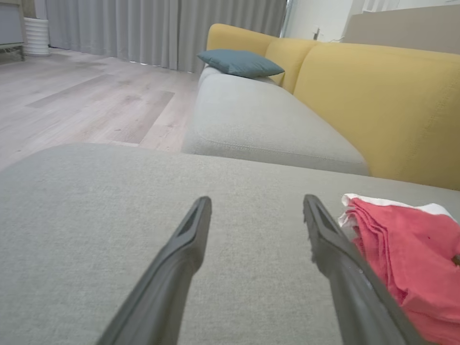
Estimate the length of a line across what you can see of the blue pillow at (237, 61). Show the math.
Physical size ≈ 64.5 cm
Edges: (198, 54), (283, 71)
Size in the image = sqrt((283 - 198)^2 + (71 - 54)^2) = 87 px
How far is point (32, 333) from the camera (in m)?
0.152
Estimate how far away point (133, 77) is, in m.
2.416
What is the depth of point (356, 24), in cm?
152.2
